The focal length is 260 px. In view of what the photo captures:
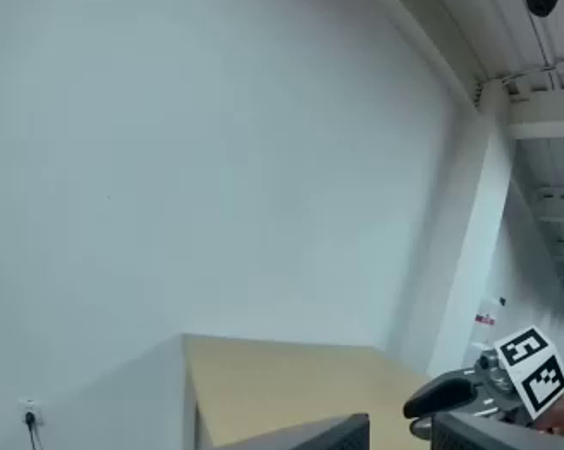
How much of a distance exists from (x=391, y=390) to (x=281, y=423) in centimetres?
46.5

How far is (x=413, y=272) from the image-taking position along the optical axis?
1352mm

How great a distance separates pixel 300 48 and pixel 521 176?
246.8 cm

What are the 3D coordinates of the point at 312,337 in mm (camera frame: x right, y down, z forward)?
(114, 510, 1126)

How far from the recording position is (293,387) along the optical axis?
2.248 feet

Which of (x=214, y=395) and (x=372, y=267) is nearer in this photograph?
(x=214, y=395)

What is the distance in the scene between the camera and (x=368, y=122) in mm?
1198

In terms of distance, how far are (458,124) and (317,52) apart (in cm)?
107.3

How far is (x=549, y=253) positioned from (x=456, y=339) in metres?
3.324

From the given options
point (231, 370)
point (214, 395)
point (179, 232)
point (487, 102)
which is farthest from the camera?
point (487, 102)

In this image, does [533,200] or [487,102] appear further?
[533,200]

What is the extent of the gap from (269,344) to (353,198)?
2.428 ft

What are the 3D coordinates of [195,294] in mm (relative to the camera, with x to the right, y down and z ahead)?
(-319, 236, 958)

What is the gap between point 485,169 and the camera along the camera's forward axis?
4.202 feet

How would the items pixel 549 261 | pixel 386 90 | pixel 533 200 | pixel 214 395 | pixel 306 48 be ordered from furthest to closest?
1. pixel 549 261
2. pixel 533 200
3. pixel 386 90
4. pixel 306 48
5. pixel 214 395

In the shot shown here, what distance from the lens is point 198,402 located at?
53.7 centimetres

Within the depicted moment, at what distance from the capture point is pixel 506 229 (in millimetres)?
1963

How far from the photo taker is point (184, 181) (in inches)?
37.14

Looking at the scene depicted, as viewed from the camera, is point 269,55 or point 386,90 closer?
point 269,55

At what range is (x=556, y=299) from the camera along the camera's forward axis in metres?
2.726

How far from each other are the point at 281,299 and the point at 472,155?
1431 millimetres

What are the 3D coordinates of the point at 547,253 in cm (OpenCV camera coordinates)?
(394.0, 24.5, 256.1)

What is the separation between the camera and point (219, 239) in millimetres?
990
